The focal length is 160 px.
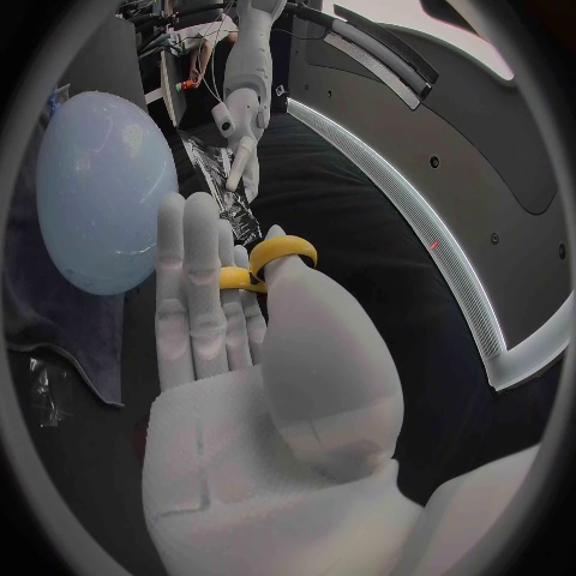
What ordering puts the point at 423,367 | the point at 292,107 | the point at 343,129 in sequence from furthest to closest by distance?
the point at 292,107, the point at 343,129, the point at 423,367

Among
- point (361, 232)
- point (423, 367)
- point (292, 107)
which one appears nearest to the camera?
point (423, 367)

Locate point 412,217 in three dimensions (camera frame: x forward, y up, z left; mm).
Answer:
(1096, 478, -1109)

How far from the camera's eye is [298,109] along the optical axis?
1.882 m

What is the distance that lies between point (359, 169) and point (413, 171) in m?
0.606

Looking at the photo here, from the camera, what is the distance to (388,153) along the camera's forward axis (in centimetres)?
110.2

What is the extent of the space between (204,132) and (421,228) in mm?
2718

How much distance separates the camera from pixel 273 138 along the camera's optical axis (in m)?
1.512

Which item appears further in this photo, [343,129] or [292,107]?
[292,107]

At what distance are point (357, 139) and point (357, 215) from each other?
886 mm

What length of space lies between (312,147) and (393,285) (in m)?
1.439

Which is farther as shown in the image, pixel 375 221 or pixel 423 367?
pixel 375 221

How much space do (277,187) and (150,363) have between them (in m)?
1.123

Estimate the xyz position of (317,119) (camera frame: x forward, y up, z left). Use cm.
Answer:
(166.4, 175.9, -43.0)

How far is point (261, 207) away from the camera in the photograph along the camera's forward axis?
991 millimetres

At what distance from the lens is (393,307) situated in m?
0.791

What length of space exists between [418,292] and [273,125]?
2195 mm

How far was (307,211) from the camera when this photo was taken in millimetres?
1019

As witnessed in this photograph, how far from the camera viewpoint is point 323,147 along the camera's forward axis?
1.563m

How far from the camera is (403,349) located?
696 mm

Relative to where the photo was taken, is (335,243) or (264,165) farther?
(264,165)

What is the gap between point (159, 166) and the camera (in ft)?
0.385

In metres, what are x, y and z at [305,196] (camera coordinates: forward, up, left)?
(1.090, 0.522, -0.150)
